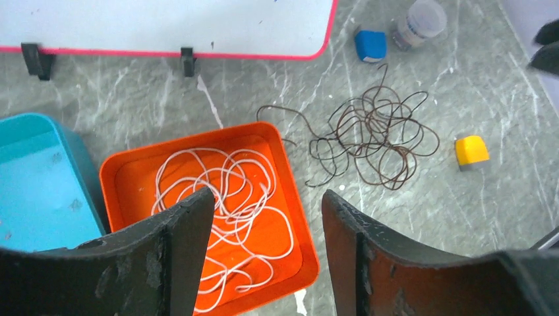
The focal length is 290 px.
Q1. How far are the gripper fingertips from the teal tray at (33,185) (centimeters)?
A1. 28.7

Q2. Does the small blue block appear on the left or right relative to the tool tip?
A2. right

Q3. Gripper needs to go left or right to reach the orange tray at (304,244)?
A3. right

Q4. Would the hand remain short of the small blue block following a 50 cm forward move along its axis?
A4. No

Q5. How deep is the orange tray at (304,244) relative to the fingertips, in the gripper's pointing direction (centimeters)?
A5. 5.1

